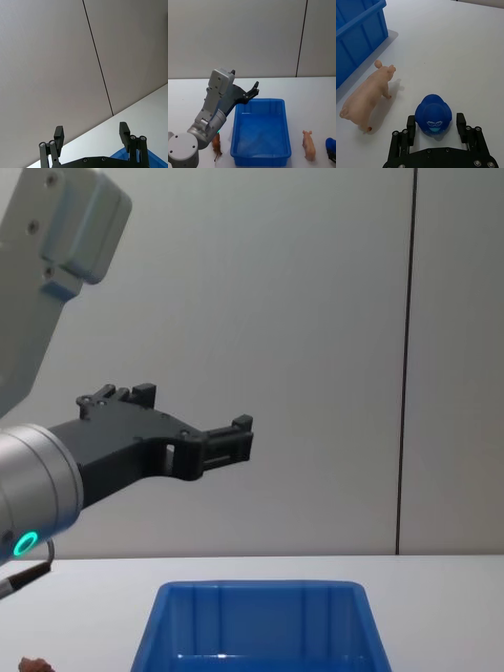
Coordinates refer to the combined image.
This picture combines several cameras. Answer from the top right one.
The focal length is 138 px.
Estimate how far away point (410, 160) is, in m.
0.104
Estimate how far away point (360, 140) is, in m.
0.170
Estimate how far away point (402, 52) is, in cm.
27.4
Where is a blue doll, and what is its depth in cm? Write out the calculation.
Pixel: (434, 112)
Opposite edges: (421, 128), (445, 103)
Apparent size = √((445 − 421)² + (128 − 103)²) = 35 px
Actual size ≈ 4.2 cm
Depth = focal length × actual size / apparent size = 138 × 4.2 / 35 = 16.6 cm
